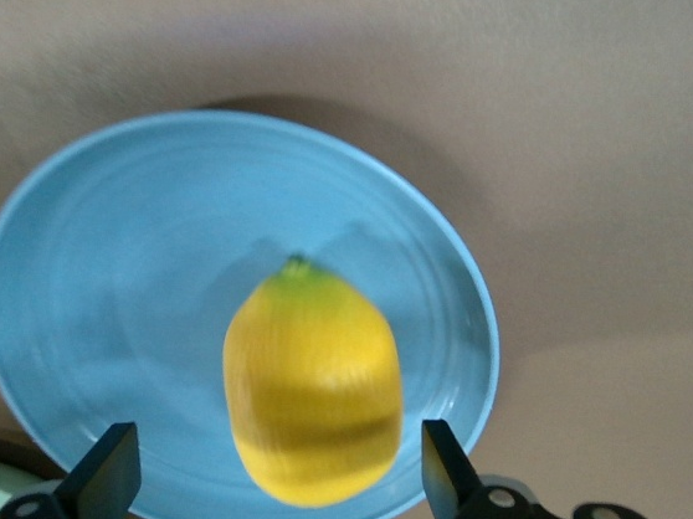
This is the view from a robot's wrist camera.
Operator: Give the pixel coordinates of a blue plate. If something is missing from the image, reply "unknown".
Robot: (x=126, y=277)
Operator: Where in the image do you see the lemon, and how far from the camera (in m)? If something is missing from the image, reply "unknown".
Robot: (x=311, y=381), 0.135 m
